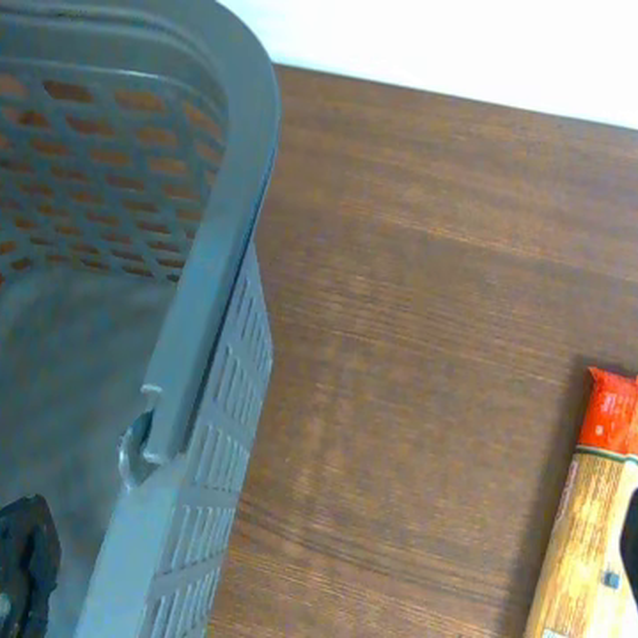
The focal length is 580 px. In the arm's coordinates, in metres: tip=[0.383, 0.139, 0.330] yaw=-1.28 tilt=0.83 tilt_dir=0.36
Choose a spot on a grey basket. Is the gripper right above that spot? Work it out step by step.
Grey basket: at (16, 139)
Spot straight below the gripper: (376, 541)
Error right in the picture ≈ -0.192 m
Error up in the picture ≈ 0.204 m
Picture right, in the arm's axes = (cos(yaw), sin(yaw)) = (cos(-1.28), sin(-1.28)) = (0.287, -0.958)
Picture up, in the arm's axes = (-sin(yaw), cos(yaw)) = (0.958, 0.287)
Move = error right × picture right + error up × picture up = -0.192 × (0.287, -0.958) + 0.204 × (0.958, 0.287) = (0.140, 0.242) m
Goal = tip + move = (0.383, 0.139) + (0.140, 0.242) = (0.523, 0.381) m
Length of the move = √(0.140² + 0.242²) = 0.280 m
Lined up (within 0.02 m)? 0.280 ≥ 0.02, so no
